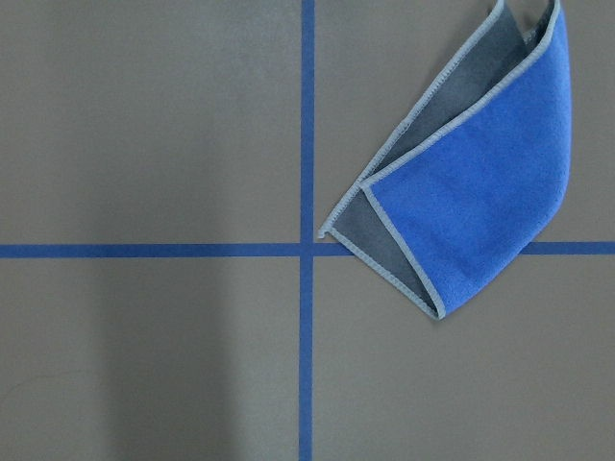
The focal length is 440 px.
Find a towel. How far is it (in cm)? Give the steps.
Position in the image: (466, 180)
Edge pixels: (388, 279), (567, 56)
Size in the image = √((567 − 388)² + (279 − 56)²) = 286 px
Actual size ≈ 20.5 cm
Depth = focal length × actual size / size in the image = 440 × 20.5 / 286 = 31.5 cm
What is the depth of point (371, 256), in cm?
34.1
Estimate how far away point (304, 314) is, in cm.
34.0
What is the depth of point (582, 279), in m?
0.351
